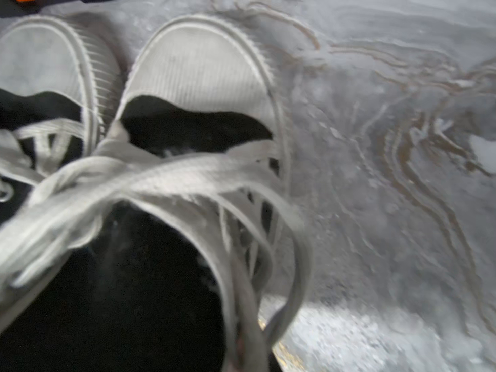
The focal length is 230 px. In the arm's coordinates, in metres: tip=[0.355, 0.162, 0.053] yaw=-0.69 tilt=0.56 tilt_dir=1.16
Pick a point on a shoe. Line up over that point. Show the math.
Shoe: pixel (38, 105)
Going straight down, the gripper lands at: (231, 292)
Gap right in the picture ≈ -0.125 m
Gap up in the picture ≈ 0.108 m
Picture right, in the arm's axes = (cos(yaw), sin(yaw)) = (cos(-0.69), sin(-0.69)) = (0.771, -0.637)
Picture up, in the arm's axes = (-sin(yaw), cos(yaw)) = (0.637, 0.771)
Move = gap right × picture right + gap up × picture up = -0.125 × (0.771, -0.637) + 0.108 × (0.637, 0.771) = (-0.028, 0.163) m
Target = tip + move = (0.355, 0.162) + (-0.028, 0.163) = (0.327, 0.325) m
Distance to move = √((-0.028)² + 0.163²) = 0.165 m
Lined up before moving (within 0.02 m)? 0.165 ≥ 0.02, so no
